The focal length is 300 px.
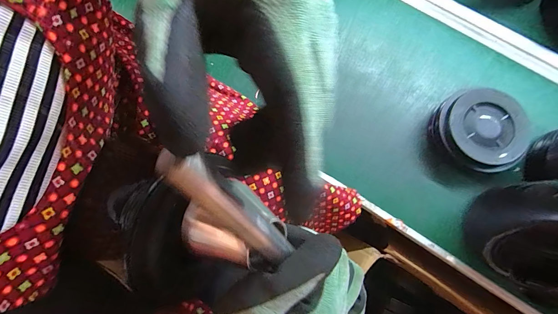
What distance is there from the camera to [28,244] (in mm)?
204

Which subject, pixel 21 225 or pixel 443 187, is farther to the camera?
pixel 443 187

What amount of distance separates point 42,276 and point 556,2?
0.768 metres

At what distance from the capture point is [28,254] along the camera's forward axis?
20.6cm

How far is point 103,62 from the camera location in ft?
0.822

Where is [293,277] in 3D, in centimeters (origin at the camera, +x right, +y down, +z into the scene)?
(0.9, 7.2, 17.7)

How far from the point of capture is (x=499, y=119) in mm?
415

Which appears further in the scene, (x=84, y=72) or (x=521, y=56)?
(x=521, y=56)

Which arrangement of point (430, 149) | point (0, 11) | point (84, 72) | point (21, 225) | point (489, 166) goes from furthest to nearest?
point (430, 149)
point (489, 166)
point (84, 72)
point (21, 225)
point (0, 11)

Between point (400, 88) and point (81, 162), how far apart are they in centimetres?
44.1

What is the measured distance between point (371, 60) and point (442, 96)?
0.125 meters

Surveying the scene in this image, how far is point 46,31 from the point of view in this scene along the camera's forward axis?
198 millimetres

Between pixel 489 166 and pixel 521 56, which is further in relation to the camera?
pixel 521 56

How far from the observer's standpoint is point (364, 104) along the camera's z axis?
1.548 ft

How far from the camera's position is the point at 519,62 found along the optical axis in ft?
1.578

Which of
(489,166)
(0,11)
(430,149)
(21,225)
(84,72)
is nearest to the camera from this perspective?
(0,11)

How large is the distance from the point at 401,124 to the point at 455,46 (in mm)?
169

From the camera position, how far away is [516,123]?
41.1 cm

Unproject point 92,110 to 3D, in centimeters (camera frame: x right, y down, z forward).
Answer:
(-15.2, -3.8, 24.2)

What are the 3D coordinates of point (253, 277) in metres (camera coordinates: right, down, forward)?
(-0.016, 0.075, 0.185)

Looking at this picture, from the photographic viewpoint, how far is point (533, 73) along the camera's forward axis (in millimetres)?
476

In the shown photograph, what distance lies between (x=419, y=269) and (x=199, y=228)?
0.370m

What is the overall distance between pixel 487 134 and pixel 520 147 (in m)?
0.044
